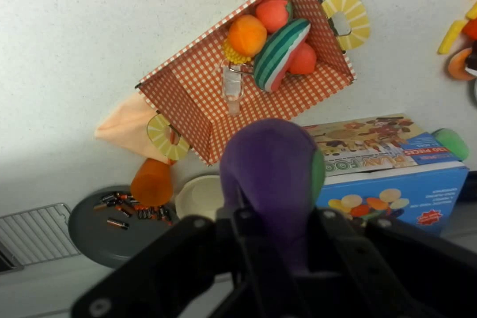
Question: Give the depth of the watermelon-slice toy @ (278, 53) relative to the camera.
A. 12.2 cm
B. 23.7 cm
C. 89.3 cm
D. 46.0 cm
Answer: D. 46.0 cm

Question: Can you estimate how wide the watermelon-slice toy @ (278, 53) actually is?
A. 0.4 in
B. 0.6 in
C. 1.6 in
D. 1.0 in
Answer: C. 1.6 in

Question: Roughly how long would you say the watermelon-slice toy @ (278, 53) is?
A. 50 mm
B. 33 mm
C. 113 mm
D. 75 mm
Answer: C. 113 mm

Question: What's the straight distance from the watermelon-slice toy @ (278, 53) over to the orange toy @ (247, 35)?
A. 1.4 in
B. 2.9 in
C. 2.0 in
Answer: C. 2.0 in

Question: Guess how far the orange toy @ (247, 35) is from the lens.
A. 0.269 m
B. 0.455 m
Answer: B. 0.455 m

